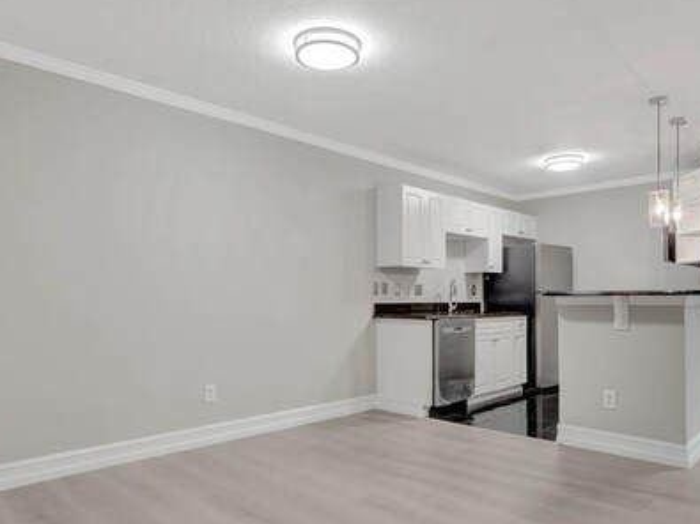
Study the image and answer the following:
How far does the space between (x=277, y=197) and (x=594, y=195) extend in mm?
4104

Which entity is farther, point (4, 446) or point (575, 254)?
point (575, 254)

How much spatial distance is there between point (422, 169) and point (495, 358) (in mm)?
2173

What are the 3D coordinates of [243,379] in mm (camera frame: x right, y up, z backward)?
(-809, -915, -4165)

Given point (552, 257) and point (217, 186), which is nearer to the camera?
point (217, 186)

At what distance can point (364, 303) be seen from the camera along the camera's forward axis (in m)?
5.20

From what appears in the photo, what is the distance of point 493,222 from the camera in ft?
20.7

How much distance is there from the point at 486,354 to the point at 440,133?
7.34 ft

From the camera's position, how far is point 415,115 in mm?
4312

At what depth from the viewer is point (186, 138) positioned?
403 centimetres

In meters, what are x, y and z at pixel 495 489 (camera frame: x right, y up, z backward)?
(0.80, -1.25, -2.83)

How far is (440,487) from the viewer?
288 cm

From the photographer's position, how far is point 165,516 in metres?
2.60

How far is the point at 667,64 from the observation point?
3.31 meters

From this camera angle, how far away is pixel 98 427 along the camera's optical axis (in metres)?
3.41

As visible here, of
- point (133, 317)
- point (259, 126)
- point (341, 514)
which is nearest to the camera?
point (341, 514)

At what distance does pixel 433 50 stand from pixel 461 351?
2794mm

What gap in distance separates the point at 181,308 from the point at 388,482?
189 cm

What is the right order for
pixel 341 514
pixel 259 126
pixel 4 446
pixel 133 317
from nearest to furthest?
pixel 341 514, pixel 4 446, pixel 133 317, pixel 259 126

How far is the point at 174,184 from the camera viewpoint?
3.92 m

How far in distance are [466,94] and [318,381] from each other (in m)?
2.60

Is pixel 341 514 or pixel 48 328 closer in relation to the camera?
pixel 341 514

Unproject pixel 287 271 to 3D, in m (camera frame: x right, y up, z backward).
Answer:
(-0.50, -0.09, -4.55)
